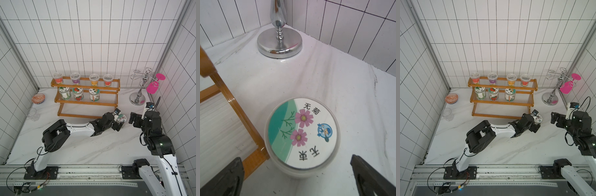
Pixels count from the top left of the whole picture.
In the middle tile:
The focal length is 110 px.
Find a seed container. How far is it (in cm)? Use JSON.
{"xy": [303, 134], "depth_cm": 11.2}
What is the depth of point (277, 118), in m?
0.12
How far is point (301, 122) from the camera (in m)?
0.12
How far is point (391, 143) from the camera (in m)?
0.19
